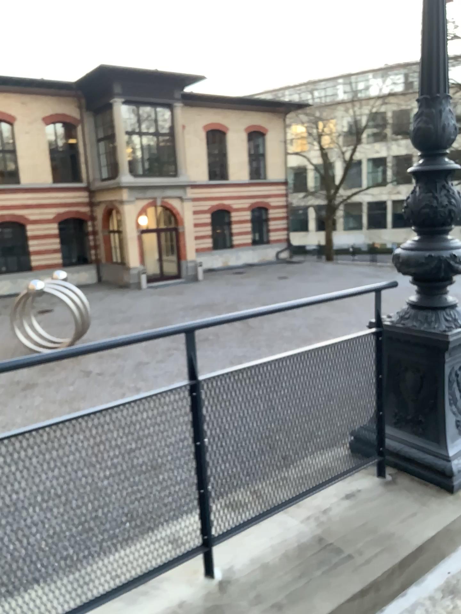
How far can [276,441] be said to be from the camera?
86.1 inches

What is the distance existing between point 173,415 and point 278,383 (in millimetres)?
513

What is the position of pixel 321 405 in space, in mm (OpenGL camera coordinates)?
(417, -476, -2338)

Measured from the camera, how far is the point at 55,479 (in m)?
1.62

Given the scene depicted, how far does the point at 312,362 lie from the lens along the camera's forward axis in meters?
2.27

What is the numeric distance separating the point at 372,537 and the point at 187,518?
2.70 ft

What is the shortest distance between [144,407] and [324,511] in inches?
44.3

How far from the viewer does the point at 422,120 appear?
8.15ft

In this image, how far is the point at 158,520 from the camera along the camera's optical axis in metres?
1.87

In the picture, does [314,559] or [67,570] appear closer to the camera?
[67,570]

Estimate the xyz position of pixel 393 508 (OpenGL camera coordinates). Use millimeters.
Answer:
(757, -961, -2383)

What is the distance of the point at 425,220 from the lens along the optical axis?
2.56m

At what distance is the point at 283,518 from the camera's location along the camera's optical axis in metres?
2.33

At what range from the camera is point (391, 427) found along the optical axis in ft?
8.93

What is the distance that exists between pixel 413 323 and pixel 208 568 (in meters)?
1.49

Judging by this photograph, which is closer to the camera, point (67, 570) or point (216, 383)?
point (67, 570)

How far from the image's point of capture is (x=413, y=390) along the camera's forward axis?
8.69 feet

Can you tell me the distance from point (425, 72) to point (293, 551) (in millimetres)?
2245

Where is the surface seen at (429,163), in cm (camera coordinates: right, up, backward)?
(98, 67, -252)

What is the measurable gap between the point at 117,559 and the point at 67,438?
0.52 metres
